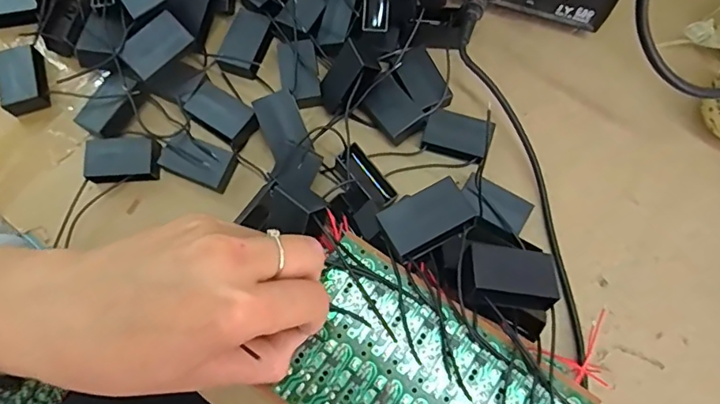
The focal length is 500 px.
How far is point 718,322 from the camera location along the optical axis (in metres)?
0.338

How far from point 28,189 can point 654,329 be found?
1.487 feet

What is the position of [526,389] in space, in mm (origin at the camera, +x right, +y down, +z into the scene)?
(86, 97, 260)

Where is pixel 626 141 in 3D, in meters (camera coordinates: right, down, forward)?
(0.199, -0.045, 0.377)

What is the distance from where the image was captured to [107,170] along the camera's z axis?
0.358 m

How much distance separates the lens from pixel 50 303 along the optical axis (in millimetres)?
198

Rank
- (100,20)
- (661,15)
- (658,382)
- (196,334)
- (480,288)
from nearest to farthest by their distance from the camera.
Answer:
(196,334), (480,288), (658,382), (100,20), (661,15)

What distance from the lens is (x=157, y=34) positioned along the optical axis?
1.183ft

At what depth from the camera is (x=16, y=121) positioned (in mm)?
385

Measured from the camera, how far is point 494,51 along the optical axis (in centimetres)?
39.5

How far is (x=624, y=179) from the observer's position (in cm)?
37.0

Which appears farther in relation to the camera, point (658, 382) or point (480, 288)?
point (658, 382)

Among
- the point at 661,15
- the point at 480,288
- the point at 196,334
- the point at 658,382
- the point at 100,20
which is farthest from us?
the point at 661,15

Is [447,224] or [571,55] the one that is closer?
[447,224]

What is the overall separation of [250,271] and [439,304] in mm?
117

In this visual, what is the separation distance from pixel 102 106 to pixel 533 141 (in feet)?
1.041

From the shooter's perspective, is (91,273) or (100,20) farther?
(100,20)

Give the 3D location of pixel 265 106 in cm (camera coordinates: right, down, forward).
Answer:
(-6.7, -6.8, 36.0)

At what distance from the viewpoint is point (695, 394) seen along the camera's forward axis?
32.6cm

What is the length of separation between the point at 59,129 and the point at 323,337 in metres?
0.268

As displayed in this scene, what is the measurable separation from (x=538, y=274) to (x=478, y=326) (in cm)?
4.4

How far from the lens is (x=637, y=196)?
36.7cm
